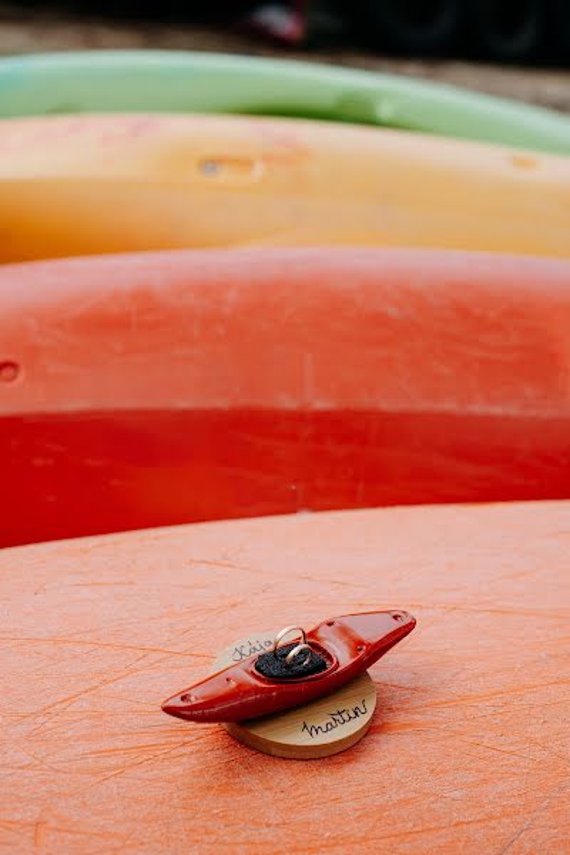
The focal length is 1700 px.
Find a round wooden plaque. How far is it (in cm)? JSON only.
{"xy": [305, 720], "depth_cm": 101.4}
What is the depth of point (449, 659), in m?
1.103
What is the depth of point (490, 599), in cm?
117.6
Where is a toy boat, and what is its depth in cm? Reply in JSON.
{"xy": [294, 669], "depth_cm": 100.7}
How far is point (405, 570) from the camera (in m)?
1.216
